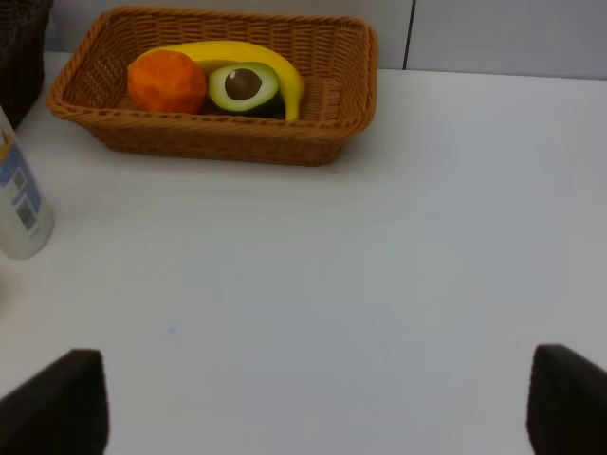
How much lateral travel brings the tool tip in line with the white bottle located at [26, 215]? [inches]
8.8 inches to the left
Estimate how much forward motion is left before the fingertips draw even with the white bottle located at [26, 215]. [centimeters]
33.3 centimeters
